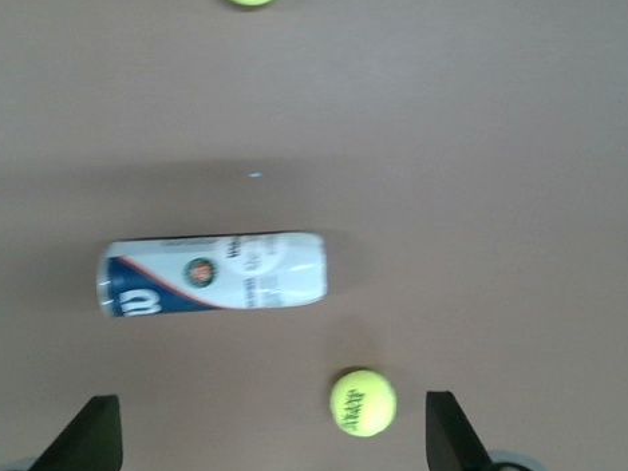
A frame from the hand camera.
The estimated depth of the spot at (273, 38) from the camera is 51 cm.
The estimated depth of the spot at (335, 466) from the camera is 64 cm.
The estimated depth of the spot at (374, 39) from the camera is 52 cm.
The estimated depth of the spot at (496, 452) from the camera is 65 cm.
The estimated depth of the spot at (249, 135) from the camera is 53 cm.
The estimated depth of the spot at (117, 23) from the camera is 49 cm.
